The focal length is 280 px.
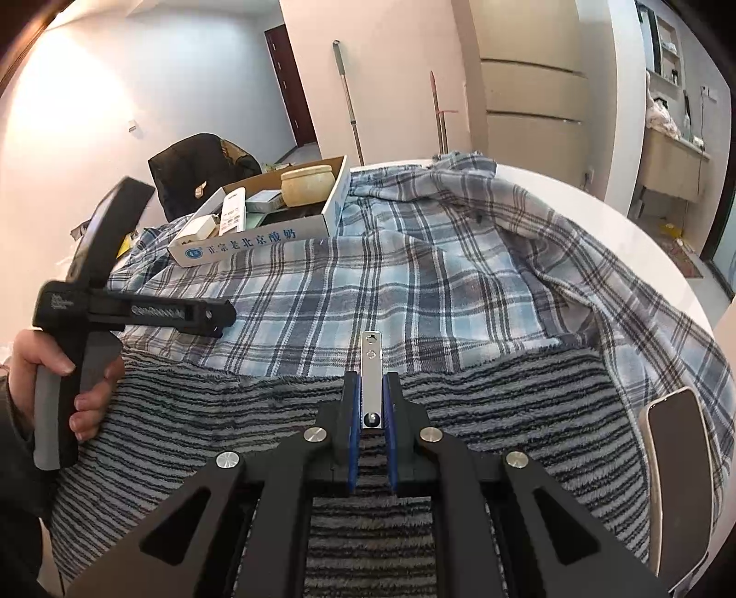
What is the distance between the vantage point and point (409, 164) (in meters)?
0.443

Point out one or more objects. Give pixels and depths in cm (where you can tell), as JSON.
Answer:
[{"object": "black bag", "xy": [197, 161], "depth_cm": 120.3}, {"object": "striped blanket", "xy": [275, 405], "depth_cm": 15.6}, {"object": "thin metal plate", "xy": [372, 368], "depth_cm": 12.1}, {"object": "phone", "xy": [676, 465]}, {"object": "blue plaid cloth", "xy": [414, 276], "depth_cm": 24.0}]

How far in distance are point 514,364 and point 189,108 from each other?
2940 millimetres

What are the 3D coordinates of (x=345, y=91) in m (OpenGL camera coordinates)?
(-0.120, 1.245, -1.281)

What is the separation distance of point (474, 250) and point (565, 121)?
1253mm

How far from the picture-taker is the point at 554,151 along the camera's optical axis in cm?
95.3

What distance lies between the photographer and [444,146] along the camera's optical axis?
127.4cm

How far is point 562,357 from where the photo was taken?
0.121m

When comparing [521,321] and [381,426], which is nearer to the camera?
[381,426]

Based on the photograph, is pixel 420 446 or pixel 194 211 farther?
pixel 194 211

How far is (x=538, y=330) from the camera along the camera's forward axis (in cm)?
17.8

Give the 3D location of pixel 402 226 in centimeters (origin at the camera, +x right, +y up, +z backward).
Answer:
(3.9, 8.8, -29.8)

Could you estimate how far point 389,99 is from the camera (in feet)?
4.246

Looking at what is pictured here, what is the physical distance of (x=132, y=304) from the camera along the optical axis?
0.409ft

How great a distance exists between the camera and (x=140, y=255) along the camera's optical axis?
0.401 metres

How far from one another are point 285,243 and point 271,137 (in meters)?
3.830

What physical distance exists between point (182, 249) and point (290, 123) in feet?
14.623

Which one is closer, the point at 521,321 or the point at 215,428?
the point at 215,428
